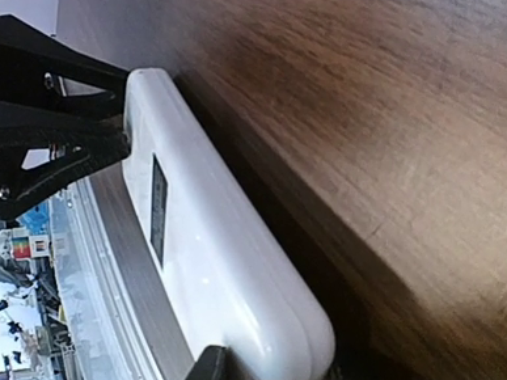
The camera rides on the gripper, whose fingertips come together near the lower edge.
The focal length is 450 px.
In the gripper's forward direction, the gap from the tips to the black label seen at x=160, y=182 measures 4.7cm.
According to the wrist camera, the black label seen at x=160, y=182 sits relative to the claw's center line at 2.1cm up.
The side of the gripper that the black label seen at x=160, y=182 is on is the left.
